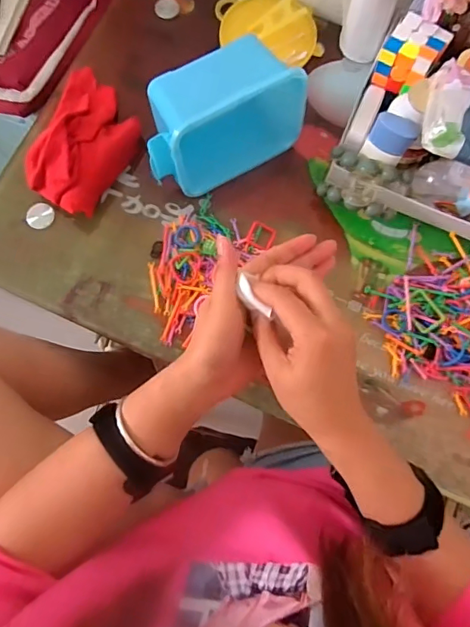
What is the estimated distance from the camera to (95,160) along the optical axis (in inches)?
21.32

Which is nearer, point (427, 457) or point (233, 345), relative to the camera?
point (233, 345)

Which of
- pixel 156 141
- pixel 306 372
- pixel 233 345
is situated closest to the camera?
pixel 306 372

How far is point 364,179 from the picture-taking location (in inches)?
20.75

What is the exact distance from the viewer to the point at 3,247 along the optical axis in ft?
1.866

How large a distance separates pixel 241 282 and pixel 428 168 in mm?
305

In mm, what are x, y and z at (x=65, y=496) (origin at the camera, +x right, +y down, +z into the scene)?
(-125, 134, 348)

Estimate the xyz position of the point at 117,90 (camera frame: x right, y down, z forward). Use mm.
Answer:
(-158, -300, 610)

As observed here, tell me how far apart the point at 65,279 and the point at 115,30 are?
1.192ft

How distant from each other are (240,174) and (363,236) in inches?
6.87

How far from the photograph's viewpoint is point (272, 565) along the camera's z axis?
1.217 ft

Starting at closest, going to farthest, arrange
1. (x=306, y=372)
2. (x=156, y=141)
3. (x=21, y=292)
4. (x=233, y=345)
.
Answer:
(x=306, y=372) → (x=233, y=345) → (x=156, y=141) → (x=21, y=292)

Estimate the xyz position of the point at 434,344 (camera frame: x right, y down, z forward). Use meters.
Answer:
(0.228, 0.035, 0.545)

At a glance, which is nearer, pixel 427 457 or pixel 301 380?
pixel 301 380

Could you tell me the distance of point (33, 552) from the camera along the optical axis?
0.339 metres

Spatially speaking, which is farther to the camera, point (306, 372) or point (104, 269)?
point (104, 269)

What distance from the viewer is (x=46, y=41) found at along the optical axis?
0.644 m

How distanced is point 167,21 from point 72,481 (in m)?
0.610

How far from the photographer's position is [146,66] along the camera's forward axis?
0.626 metres

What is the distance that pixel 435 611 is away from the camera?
336 millimetres

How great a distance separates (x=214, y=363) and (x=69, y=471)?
0.136 m

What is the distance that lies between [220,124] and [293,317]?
0.885 ft

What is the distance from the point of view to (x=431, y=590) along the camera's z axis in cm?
34.3
